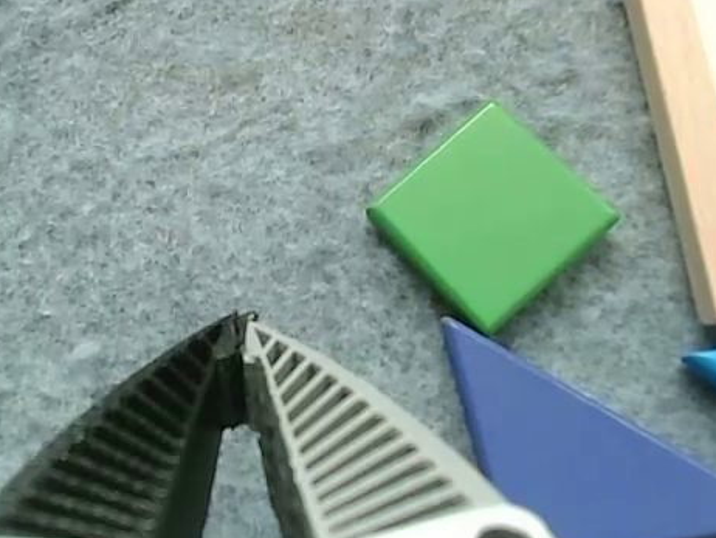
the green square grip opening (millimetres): 35
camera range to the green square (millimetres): 137
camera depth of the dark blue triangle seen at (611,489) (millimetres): 122
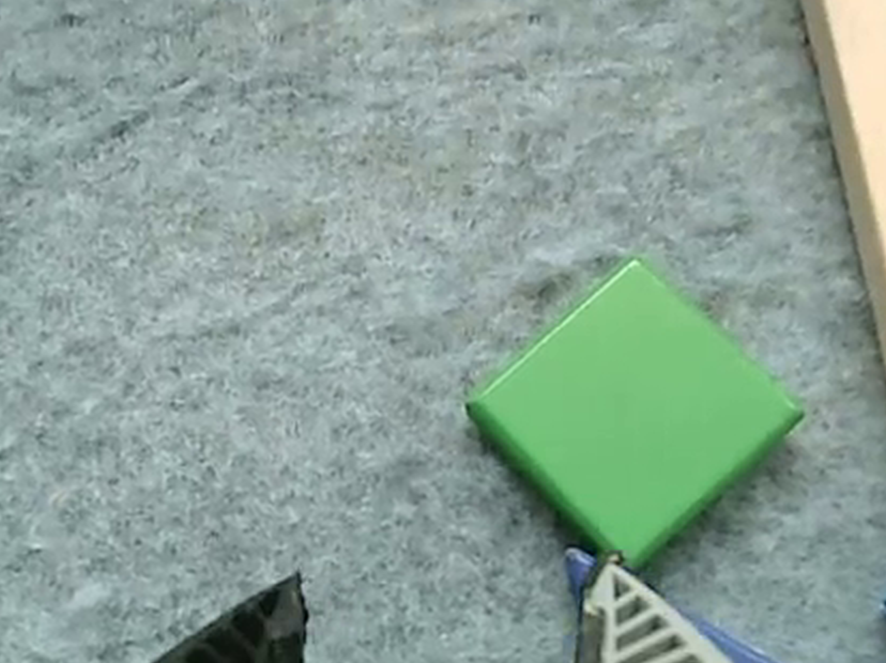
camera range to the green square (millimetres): 141
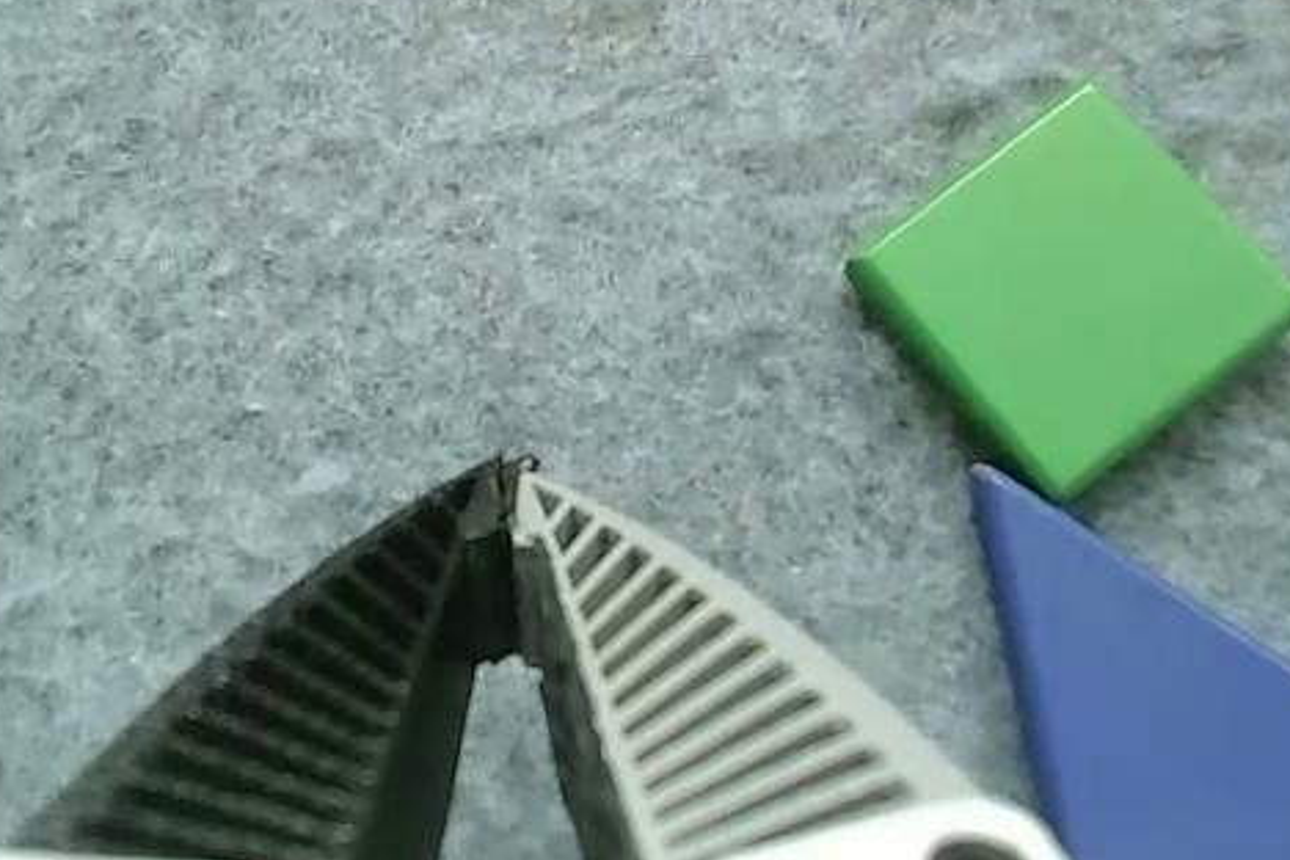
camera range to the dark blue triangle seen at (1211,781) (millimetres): 121
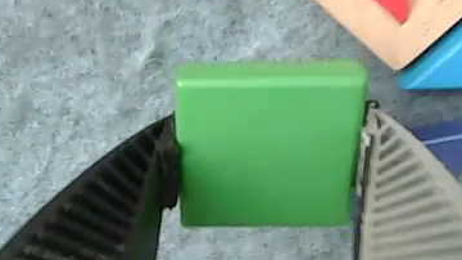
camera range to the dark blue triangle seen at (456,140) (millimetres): 159
